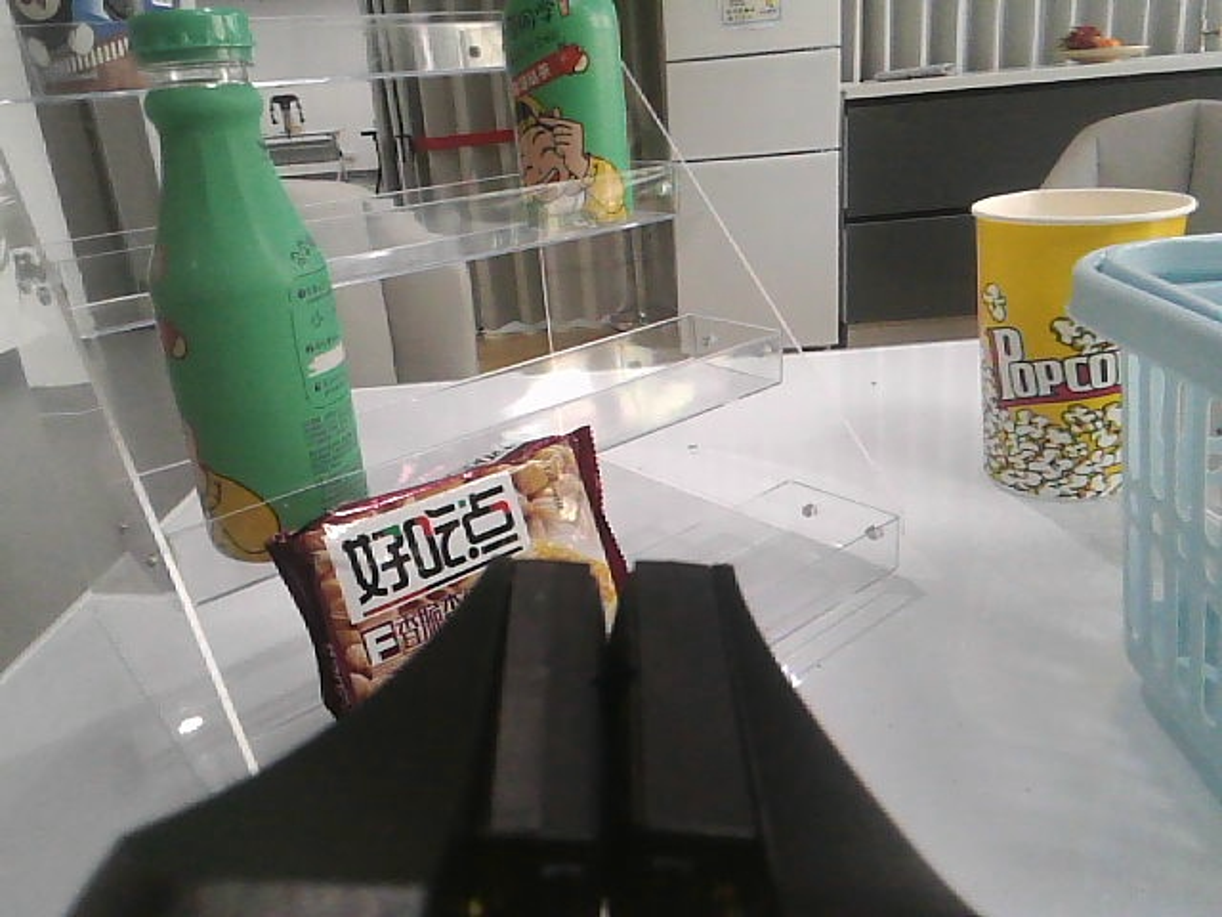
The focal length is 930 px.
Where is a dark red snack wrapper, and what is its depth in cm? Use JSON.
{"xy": [375, 574], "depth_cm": 34.1}
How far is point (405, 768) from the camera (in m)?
0.073
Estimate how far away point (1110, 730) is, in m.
0.388
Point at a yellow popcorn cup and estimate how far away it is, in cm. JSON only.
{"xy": [1051, 373], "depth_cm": 55.9}
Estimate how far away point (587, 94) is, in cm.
50.9
